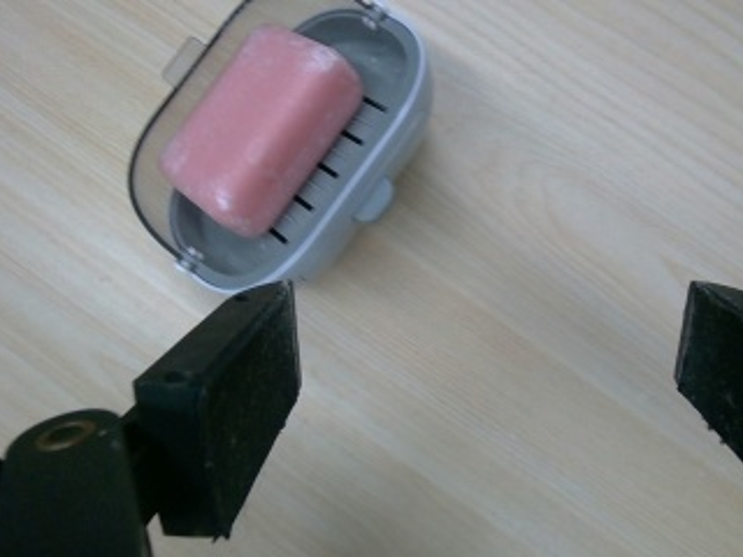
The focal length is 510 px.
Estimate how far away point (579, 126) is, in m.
0.248
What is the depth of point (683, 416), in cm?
24.1
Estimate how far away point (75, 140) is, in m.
0.248
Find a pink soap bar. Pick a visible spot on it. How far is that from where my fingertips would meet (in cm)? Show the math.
Where the fingertips would meet: pixel (484, 307), depth ≈ 11.2 cm
Pink soap bar: pixel (256, 135), depth ≈ 18.4 cm
Forward = object depth - fingertip depth = 18.4 - 11.2 = 7.2 cm
Right of the fingertips ≈ -7.8 cm
Down from the fingertips ≈ -5.9 cm
Total distance = sqrt(forward^2 + right^2 + down^2) = sqrt(7.2^2 + (-7.8)^2 + (-5.9)^2) = 12.1 cm
